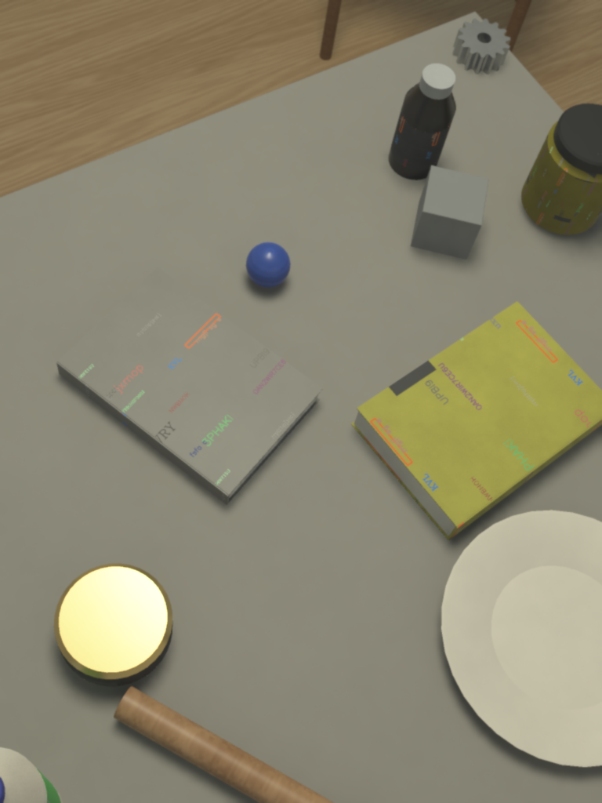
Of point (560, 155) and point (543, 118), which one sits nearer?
point (560, 155)

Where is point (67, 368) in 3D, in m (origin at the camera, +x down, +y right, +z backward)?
(-0.027, -0.192, -0.837)

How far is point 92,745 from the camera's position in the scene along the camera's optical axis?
72.9 cm

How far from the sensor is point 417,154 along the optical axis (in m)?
0.960

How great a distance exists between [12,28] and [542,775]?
204.5 centimetres

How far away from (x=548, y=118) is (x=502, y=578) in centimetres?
50.2

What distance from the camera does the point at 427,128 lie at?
0.927 metres

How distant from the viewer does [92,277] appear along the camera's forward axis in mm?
903

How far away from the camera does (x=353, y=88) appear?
1037 mm

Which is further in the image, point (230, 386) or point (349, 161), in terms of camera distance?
point (349, 161)

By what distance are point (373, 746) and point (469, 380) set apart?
30.7 centimetres

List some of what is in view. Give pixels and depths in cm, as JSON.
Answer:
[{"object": "block", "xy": [450, 212], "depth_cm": 91.0}, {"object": "ball", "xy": [268, 264], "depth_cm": 88.6}]

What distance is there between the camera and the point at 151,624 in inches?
29.01

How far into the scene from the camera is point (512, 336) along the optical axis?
0.887 meters

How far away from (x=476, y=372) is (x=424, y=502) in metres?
0.123

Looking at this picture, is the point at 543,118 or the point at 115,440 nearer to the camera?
the point at 115,440

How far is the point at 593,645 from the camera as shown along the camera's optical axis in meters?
0.798

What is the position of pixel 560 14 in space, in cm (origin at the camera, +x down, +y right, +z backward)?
(-94.2, 63.1, -247.7)
